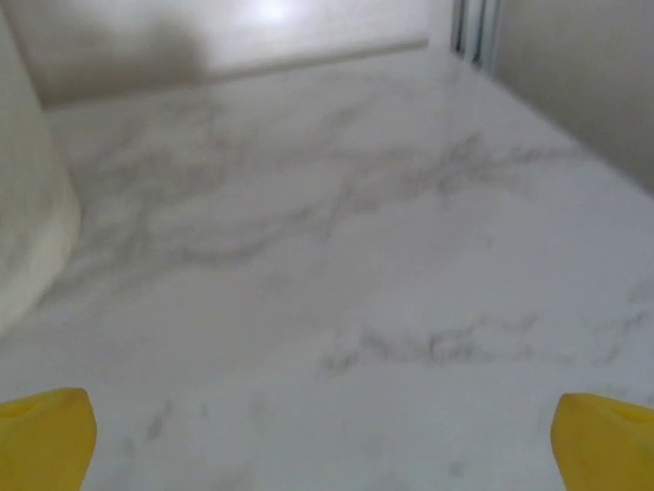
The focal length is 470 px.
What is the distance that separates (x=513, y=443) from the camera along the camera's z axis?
164 mm

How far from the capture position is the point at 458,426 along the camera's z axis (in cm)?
17.0

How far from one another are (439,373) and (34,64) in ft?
1.50

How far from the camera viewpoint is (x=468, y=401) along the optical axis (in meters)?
0.18

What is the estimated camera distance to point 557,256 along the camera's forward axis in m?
0.23

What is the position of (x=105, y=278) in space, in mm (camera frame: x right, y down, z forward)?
(-117, 18, 244)

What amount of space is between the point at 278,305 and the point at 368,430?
0.07 metres

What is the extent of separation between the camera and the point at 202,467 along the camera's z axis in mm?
165

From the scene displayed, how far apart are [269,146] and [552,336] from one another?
0.746ft

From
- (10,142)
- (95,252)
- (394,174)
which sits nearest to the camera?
(10,142)

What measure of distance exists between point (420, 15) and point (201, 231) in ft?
1.16

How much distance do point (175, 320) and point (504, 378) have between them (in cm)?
14.6

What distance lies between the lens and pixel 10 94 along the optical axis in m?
0.21

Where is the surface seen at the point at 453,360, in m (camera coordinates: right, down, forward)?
(0.052, 0.047, 0.191)

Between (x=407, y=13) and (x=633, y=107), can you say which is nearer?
(x=633, y=107)

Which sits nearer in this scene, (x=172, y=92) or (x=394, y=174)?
(x=394, y=174)

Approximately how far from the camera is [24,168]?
0.22 metres

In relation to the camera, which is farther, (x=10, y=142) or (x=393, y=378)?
(x=10, y=142)

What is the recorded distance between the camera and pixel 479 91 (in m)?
0.38

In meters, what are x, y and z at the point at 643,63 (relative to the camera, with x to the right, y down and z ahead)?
(0.216, -0.124, 0.314)

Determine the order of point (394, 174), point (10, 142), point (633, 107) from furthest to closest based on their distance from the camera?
point (633, 107) > point (394, 174) > point (10, 142)

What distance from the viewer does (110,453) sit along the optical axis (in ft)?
0.56

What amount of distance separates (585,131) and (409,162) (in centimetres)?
17.3
